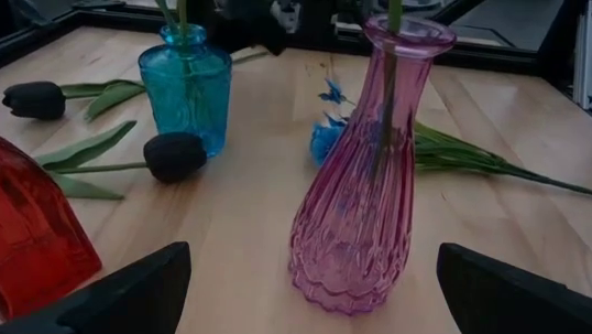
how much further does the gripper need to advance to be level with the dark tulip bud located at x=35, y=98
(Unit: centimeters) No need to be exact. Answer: 23 cm
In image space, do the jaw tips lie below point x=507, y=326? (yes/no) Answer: No
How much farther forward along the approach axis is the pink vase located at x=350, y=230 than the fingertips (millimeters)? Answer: 62 mm
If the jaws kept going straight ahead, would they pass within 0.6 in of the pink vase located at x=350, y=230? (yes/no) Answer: No
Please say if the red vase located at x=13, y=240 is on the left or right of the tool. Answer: Left
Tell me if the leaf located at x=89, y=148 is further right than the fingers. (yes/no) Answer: No
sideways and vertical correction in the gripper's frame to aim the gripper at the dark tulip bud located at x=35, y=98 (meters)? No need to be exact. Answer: 0.24 m to the left and 0.03 m up
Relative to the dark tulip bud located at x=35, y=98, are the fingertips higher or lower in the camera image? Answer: Lower
